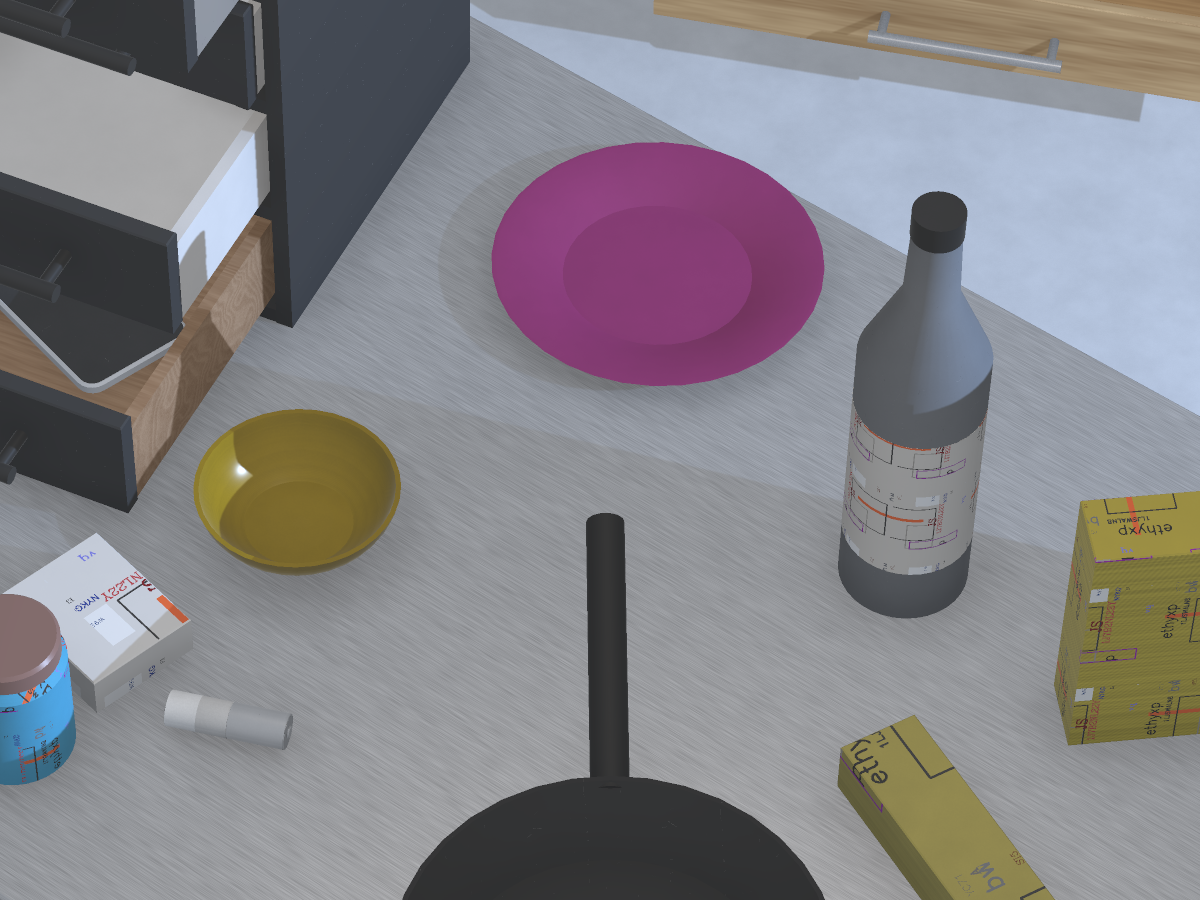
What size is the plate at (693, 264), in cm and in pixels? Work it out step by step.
Real size ≈ 20.2 cm
Endpoints: (492, 264), (823, 264)
Size in the image = 823 - 492 = 331 px
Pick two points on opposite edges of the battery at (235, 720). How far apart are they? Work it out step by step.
Real size ≈ 7.3 cm
Endpoints: (165, 706), (291, 732)
Size in the image = √((291 - 165)² + (732 - 706)²) = 129 px
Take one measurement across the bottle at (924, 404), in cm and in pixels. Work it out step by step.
Real size ≈ 7.5 cm
Endpoints: (852, 398), (987, 410)
Size in the image = √((987 - 852)² + (410 - 398)²) = 136 px
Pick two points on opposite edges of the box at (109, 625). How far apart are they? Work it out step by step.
Real size ≈ 9.1 cm
Endpoints: (59, 556), (148, 678)
Size in the image = √((148 - 59)² + (678 - 556)²) = 151 px
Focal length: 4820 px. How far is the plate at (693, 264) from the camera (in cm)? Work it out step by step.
Depth = focal length × real size / size in the image = 4820 × 20.2 / 331 = 294.2 cm
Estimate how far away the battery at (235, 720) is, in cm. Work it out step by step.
Depth = focal length × real size / size in the image = 4820 × 7.3 / 129 = 272.8 cm
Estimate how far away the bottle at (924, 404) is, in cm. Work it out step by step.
Depth = focal length × real size / size in the image = 4820 × 7.5 / 136 = 265.8 cm
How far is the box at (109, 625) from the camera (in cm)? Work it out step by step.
Depth = focal length × real size / size in the image = 4820 × 9.1 / 151 = 290.5 cm
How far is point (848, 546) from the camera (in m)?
2.773
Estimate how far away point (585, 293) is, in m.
2.944
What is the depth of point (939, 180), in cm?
426.8
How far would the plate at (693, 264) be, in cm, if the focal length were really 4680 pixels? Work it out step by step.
Depth = focal length × real size / size in the image = 4680 × 20.2 / 331 = 285.6 cm
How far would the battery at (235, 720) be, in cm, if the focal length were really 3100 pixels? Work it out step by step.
Depth = focal length × real size / size in the image = 3100 × 7.3 / 129 = 175.4 cm
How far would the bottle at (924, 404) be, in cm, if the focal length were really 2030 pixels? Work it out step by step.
Depth = focal length × real size / size in the image = 2030 × 7.5 / 136 = 111.9 cm
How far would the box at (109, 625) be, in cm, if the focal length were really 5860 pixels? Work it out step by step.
Depth = focal length × real size / size in the image = 5860 × 9.1 / 151 = 353.2 cm
